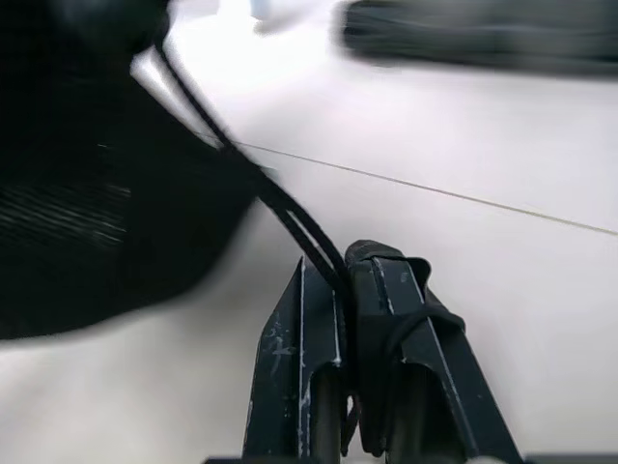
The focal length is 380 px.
From where this photo was taken, how far away is the spot at pixel (352, 289)?
(A) 0.033 metres (B) 0.070 metres
-> B
From where this photo was taken, how far away is the spot at pixel (379, 436)?
(A) 0.026 metres (B) 0.066 metres (C) 0.017 metres (D) 0.042 metres
-> B
From where this photo was taken, how far away is the spot at pixel (556, 224)?
(A) 0.280 metres (B) 0.682 metres (C) 0.179 metres (D) 0.437 metres
-> C
From where this photo was taken, how far away is the spot at pixel (342, 323)?
(A) 0.033 metres (B) 0.065 metres
-> B
From where this photo was taken, how far away is the spot at pixel (365, 276)?
(A) 0.071 metres (B) 0.033 metres (C) 0.152 metres
-> A
From where this photo was taken, how far away is the spot at pixel (368, 312)?
(A) 0.064 metres (B) 0.032 metres (C) 0.008 metres (D) 0.016 metres
-> A
